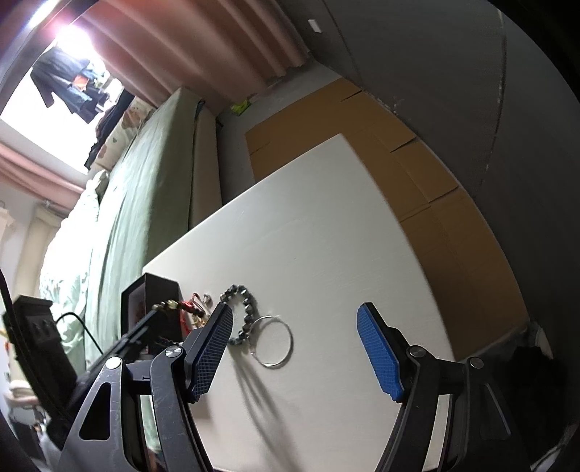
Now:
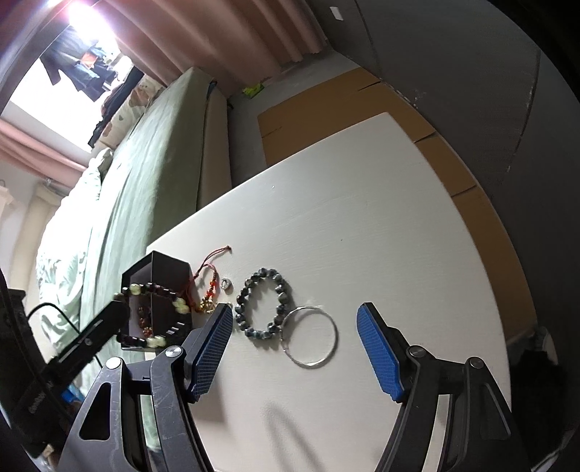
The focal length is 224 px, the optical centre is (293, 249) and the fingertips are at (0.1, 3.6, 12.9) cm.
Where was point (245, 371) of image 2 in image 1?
[224, 372]
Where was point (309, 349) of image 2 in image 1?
[271, 352]
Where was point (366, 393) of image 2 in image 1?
[319, 390]
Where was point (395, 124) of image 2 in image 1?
[347, 145]
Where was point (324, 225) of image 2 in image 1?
[283, 245]
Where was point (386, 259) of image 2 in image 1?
[333, 272]
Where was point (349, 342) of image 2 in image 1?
[301, 346]
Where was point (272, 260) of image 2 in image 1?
[242, 277]
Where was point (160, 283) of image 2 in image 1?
[152, 300]
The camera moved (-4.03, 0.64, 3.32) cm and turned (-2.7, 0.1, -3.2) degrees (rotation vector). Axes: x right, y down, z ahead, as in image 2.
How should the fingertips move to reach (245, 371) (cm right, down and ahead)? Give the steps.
Match in image 1: (224, 372)
Lens distortion: too large to triangulate
Depth ≈ 19.1 cm
Right of the camera ≈ -4.6 cm
Down from the camera ≈ 11.9 cm
From the fingertips = (right, down, depth) − fingertips = (-4.6, 11.9, 19.1) − (0.1, 3.6, 12.9) = (-4.7, 8.3, 6.2) cm
Would closing now pinch that exact spot? no
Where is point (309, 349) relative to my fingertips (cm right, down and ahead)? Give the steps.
Match in image 1: (271, 352)
Lens distortion: too large to triangulate
Depth ≈ 17.2 cm
Right of the camera ≈ 1.3 cm
Down from the camera ≈ 8.3 cm
From the fingertips = (right, down, depth) − fingertips = (1.3, 8.3, 17.2) − (0.1, 3.6, 12.9) = (1.2, 4.7, 4.3) cm
Would closing now pinch that exact spot? no
